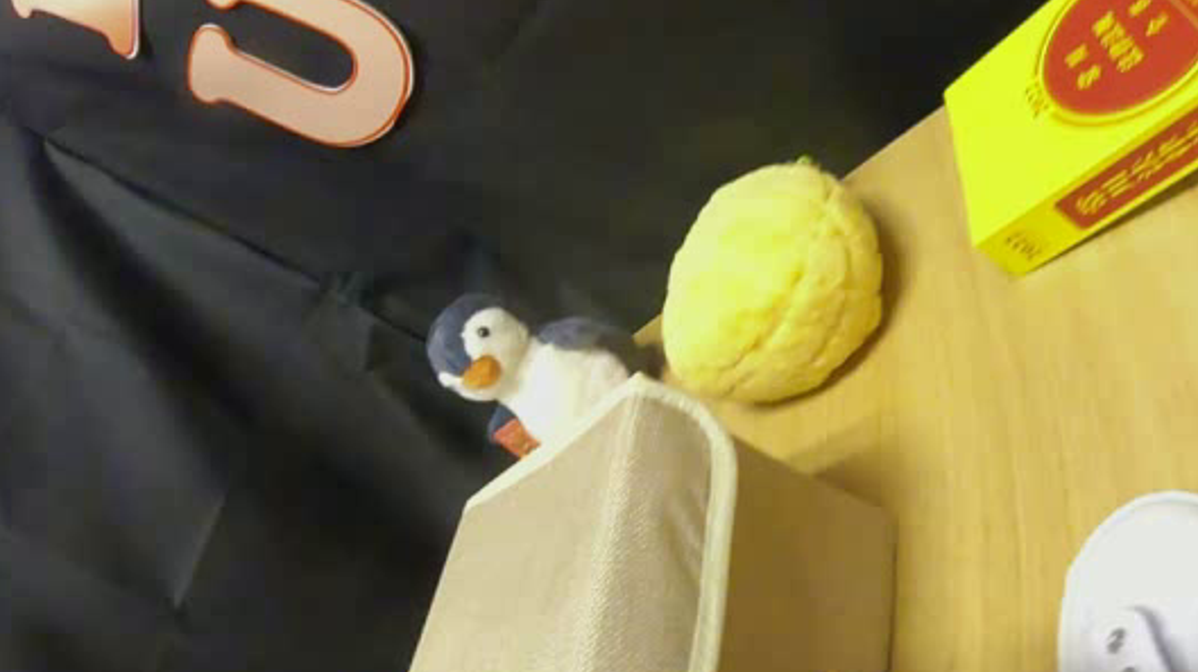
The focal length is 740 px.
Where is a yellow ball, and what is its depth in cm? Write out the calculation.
Position in the image: (777, 263)
Opposite edges: (669, 281), (882, 281)
Span in pixels = 882 − 669 = 213 px
Actual span ≈ 13.5 cm
Depth = focal length × actual span ÷ span in pixels = 740 × 13.5 ÷ 213 = 46.9 cm
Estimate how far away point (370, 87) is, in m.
0.732
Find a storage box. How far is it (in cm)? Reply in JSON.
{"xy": [666, 580], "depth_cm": 26.0}
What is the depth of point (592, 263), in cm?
90.8
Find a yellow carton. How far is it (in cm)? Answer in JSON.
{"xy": [1149, 116], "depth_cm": 26.1}
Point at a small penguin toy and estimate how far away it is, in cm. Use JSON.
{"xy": [546, 376], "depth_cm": 66.0}
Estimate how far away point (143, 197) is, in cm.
95.4
